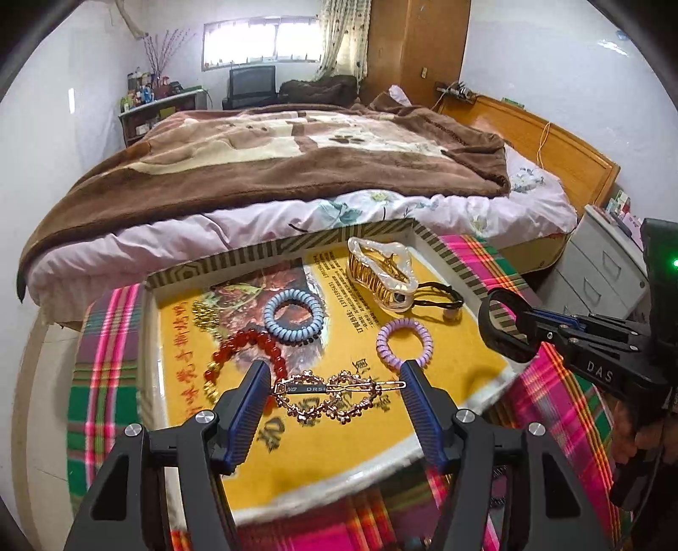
* **the point at column 184, row 340 depth value:** 21 centimeters
* **estimated depth of the point at column 220, row 185:** 49 centimeters
* **camera distance difference the point at column 428, row 370 vs the point at column 411, row 484:** 6 centimeters
* **the point at column 148, row 272 depth:** 40 centimeters
* **measured depth of the point at column 182, row 117:** 106 centimeters
